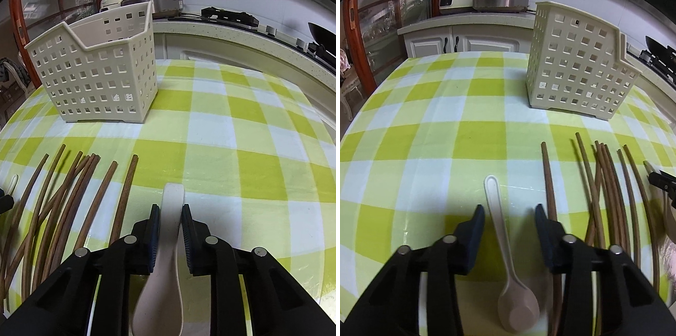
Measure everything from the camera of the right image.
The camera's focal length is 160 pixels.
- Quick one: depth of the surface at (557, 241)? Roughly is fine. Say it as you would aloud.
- Eight centimetres
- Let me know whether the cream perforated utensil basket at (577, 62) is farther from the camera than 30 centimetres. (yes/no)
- No
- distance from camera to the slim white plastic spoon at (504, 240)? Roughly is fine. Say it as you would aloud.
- Twelve centimetres
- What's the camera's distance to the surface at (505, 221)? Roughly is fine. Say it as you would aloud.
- Thirteen centimetres
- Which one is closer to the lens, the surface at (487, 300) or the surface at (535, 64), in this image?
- The surface at (487, 300)
